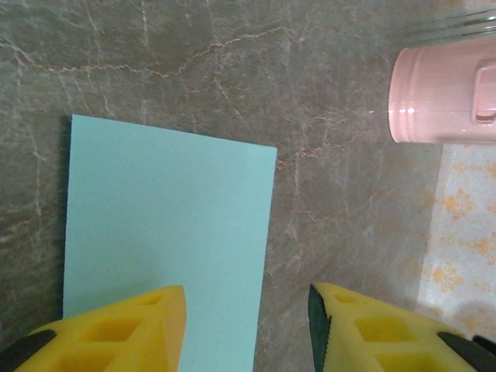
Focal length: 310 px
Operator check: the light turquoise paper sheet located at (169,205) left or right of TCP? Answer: The answer is left.
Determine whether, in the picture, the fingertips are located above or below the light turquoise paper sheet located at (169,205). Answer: The fingertips appear below the light turquoise paper sheet located at (169,205) in the picture.
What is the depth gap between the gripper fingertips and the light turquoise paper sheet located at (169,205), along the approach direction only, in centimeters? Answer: About 2.3 cm, forward only.
